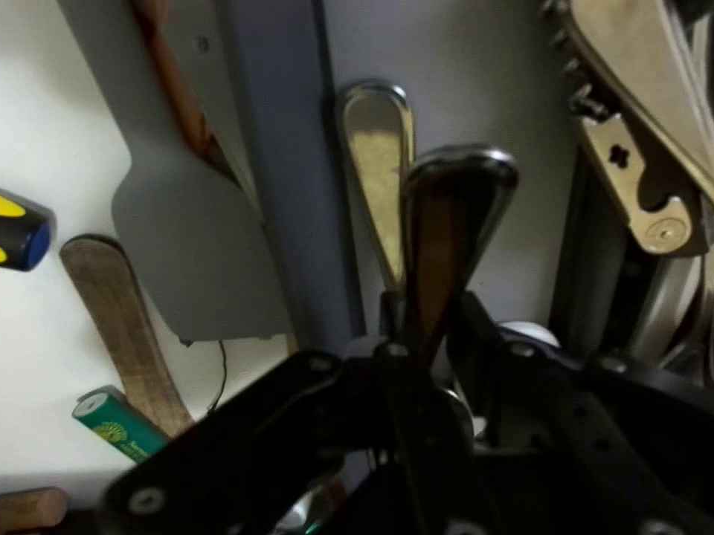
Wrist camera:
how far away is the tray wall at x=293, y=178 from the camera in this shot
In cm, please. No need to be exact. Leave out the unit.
16
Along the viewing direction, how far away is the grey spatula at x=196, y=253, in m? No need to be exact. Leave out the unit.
0.21
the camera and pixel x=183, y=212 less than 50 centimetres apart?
yes
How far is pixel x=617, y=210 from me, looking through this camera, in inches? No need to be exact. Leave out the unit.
7
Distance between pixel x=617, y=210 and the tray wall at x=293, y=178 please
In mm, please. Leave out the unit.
105
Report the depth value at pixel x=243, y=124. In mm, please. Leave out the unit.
138
